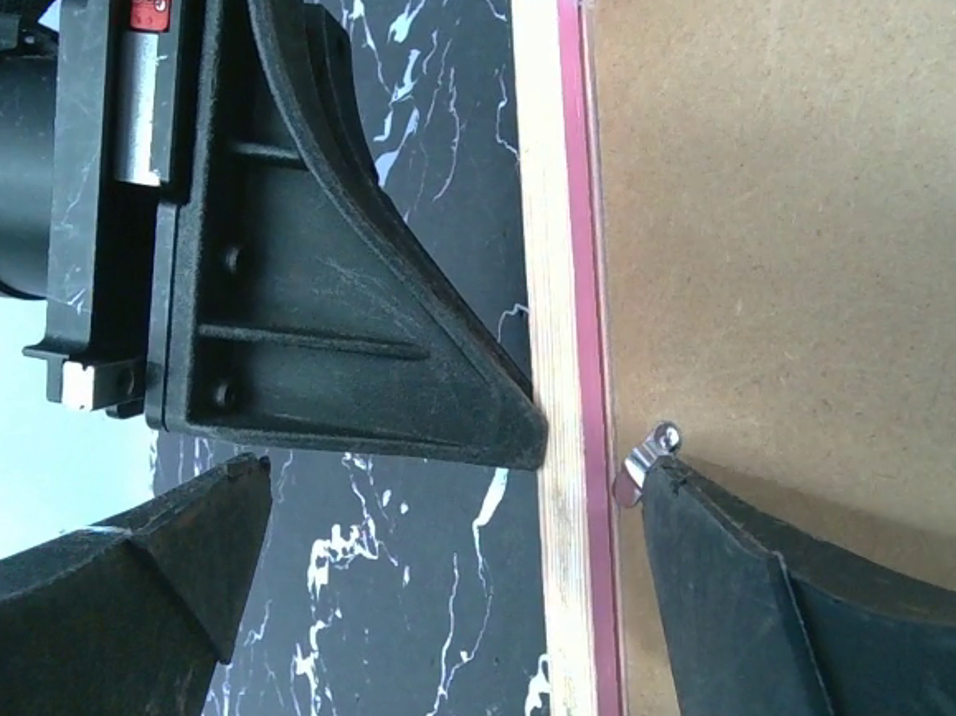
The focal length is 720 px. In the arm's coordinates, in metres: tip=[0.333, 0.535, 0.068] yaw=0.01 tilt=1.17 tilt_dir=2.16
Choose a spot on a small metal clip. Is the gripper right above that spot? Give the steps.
Small metal clip: pixel (659, 446)
Where the gripper would land: (572, 461)
Error right in the image ≈ 0.025 m
Error up in the image ≈ 0.005 m
Image right, in the arm's axes = (cos(yaw), sin(yaw)) = (cos(0.01), sin(0.01)) = (1.000, 0.010)
Image up, in the arm's axes = (-sin(yaw), cos(yaw)) = (-0.010, 1.000)
Move = error right × image right + error up × image up = 0.025 × (1.000, 0.010) + 0.005 × (-0.010, 1.000) = (0.025, 0.005) m
Goal = tip + move = (0.333, 0.535) + (0.025, 0.005) = (0.358, 0.540) m
Distance to move = √(0.025² + 0.005²) = 0.025 m
Lined up (within 0.02 m)? 0.025 ≥ 0.02, so no
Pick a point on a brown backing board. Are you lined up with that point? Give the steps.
Brown backing board: pixel (892, 154)
Where the gripper would land: (572, 461)
Error right in the image ≈ 0.073 m
Error up in the image ≈ 0.055 m
Image right, in the arm's axes = (cos(yaw), sin(yaw)) = (cos(0.01), sin(0.01)) = (1.000, 0.010)
Image up, in the arm's axes = (-sin(yaw), cos(yaw)) = (-0.010, 1.000)
Move = error right × image right + error up × image up = 0.073 × (1.000, 0.010) + 0.055 × (-0.010, 1.000) = (0.072, 0.056) m
Goal = tip + move = (0.333, 0.535) + (0.072, 0.056) = (0.405, 0.591) m
Distance to move = √(0.072² + 0.056²) = 0.091 m
Lined up (within 0.02 m)? 0.091 ≥ 0.02, so no
